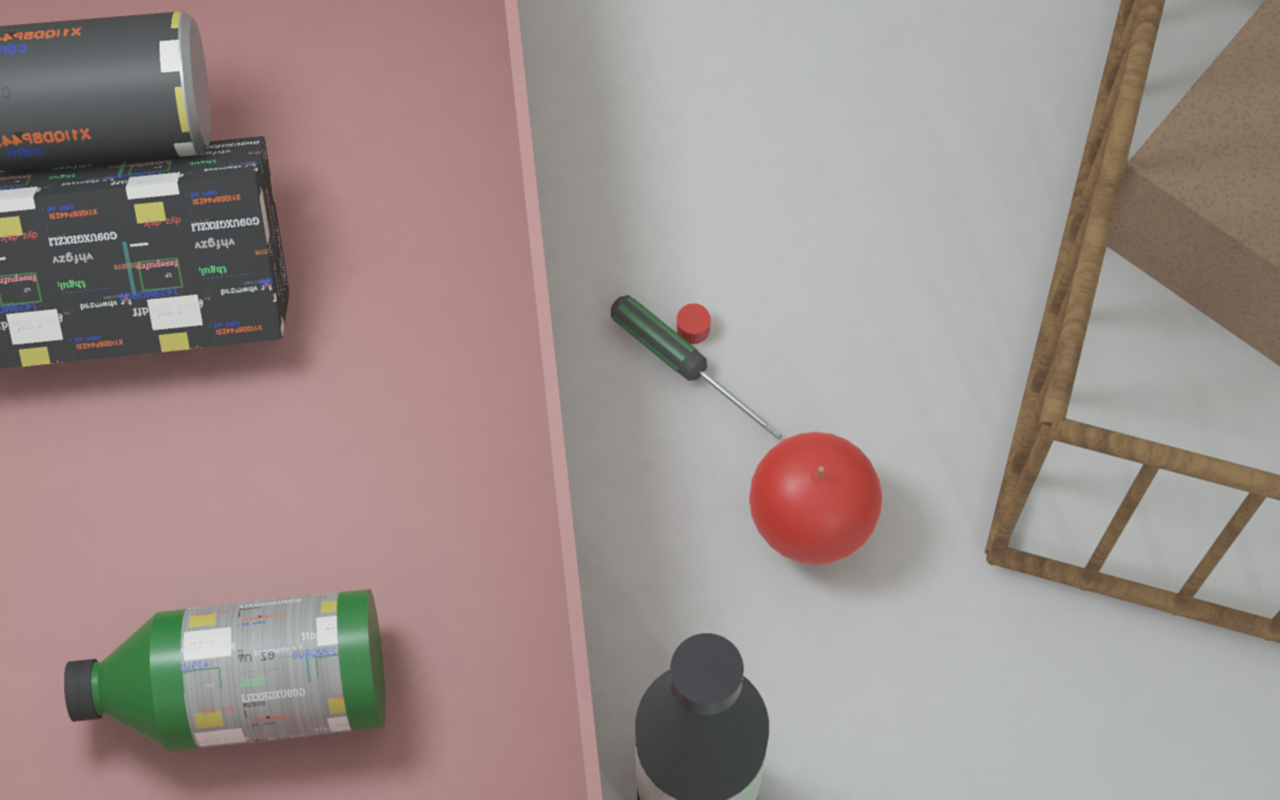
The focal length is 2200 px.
Query: How far into the scene is the screwdriver located at (673,350), counting from the camera? No need to be exact.
Result: 1184 mm
Query: Guess how far the point at (314,721) is from the lens. No need to be exact.
Result: 1071 mm
Query: What's the spatial distance between the bottle located at (701,727) and the screwdriver located at (673,350)? No need to be exact.
Result: 309 mm
Query: What's farther from the viewpoint: the bottle located at (701,727) or the point at (609,227)?
Result: The point at (609,227)
Query: Work out how far the point at (1029,554) is from the camera's viewpoint. No need to be exact.
Result: 1143 mm
Query: Let me know the depth of the point at (402,228). No need to be exact.
Result: 1229 mm
